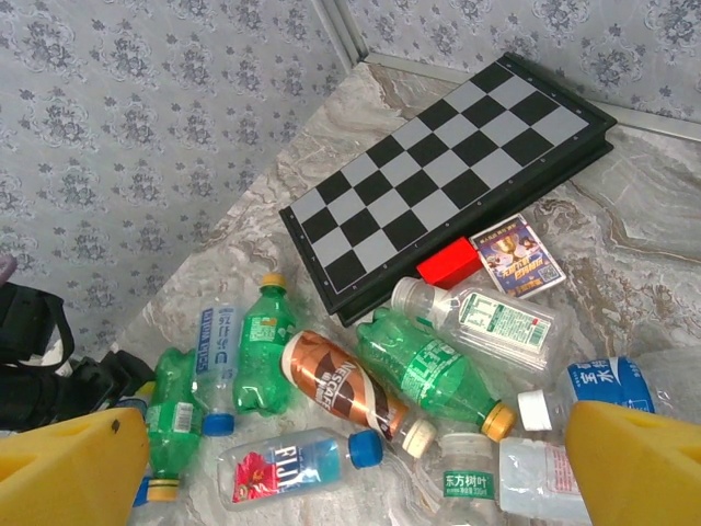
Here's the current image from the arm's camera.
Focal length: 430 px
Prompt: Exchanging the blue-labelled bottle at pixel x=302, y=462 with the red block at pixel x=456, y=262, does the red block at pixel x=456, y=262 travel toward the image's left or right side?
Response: Left

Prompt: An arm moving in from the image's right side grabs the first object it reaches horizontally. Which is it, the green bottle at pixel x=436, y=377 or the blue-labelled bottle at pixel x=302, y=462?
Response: The green bottle

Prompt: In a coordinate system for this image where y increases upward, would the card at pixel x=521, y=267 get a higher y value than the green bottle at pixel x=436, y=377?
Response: Yes

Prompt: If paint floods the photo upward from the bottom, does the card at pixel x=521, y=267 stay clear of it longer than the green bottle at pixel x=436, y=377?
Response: Yes

